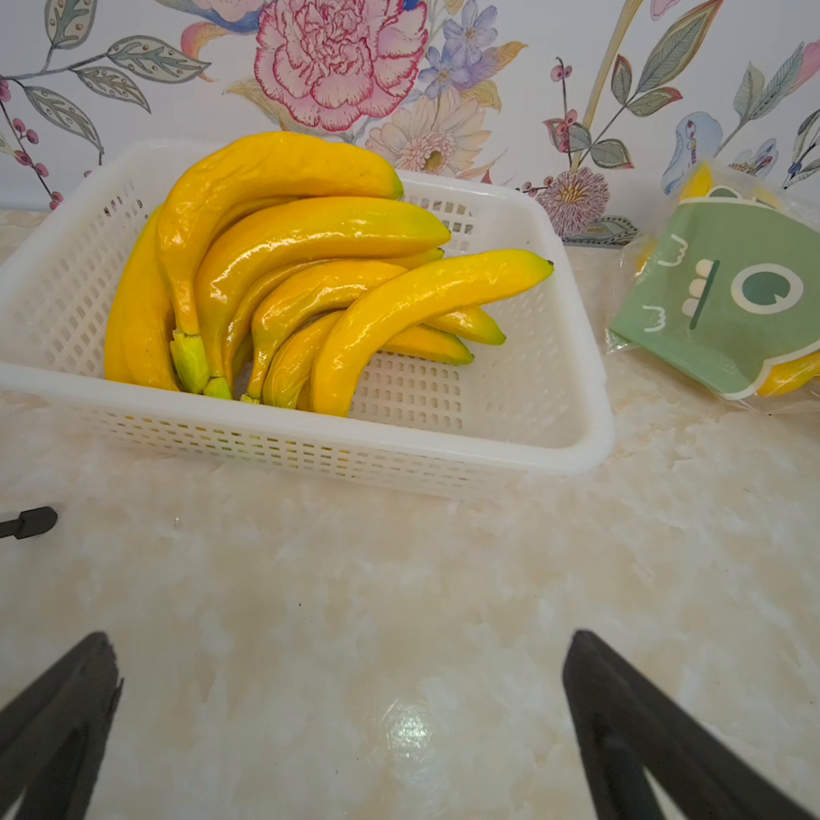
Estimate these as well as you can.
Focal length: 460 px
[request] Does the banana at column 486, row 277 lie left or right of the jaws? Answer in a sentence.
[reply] With respect to the fingers, the banana at column 486, row 277 is located on the right.
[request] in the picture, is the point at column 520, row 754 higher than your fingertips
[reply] No.
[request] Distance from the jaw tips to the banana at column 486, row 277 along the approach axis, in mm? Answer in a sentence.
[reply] The approach depth from the fingertips to the banana at column 486, row 277 is about 235 mm.
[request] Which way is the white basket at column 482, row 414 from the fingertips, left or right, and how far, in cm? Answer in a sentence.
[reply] Lining my fingers up with the white basket at column 482, row 414 takes a sideways move of 10.8 cm to the right.
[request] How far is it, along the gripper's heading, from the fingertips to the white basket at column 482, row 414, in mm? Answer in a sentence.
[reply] Along the tool axis, the white basket at column 482, row 414 sits beyond the tool tip by 248 mm.
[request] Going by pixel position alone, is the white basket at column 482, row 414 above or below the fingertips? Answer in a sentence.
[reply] In the frame, the white basket at column 482, row 414 is above the fingertips.
